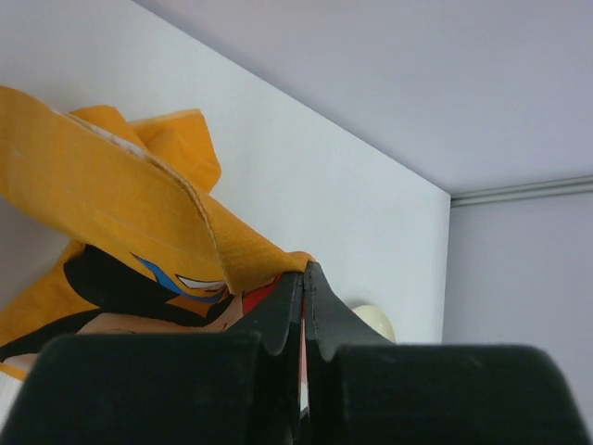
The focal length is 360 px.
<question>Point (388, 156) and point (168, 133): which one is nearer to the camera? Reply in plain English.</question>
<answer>Out of point (388, 156) and point (168, 133), closest to the camera is point (168, 133).</answer>
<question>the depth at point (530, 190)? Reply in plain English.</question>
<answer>Judging by eye, point (530, 190) is 85.2 cm from the camera.</answer>
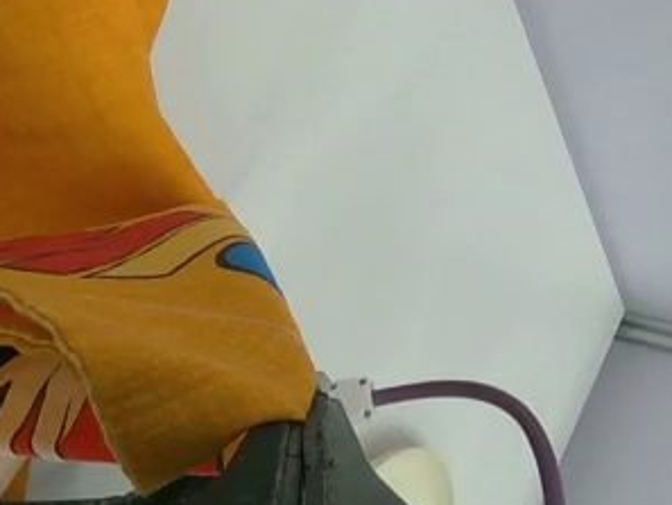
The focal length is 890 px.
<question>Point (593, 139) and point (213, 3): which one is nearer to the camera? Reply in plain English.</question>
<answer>Out of point (593, 139) and point (213, 3), closest to the camera is point (213, 3).</answer>
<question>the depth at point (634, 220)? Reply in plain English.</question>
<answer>Judging by eye, point (634, 220) is 91.2 cm from the camera.</answer>
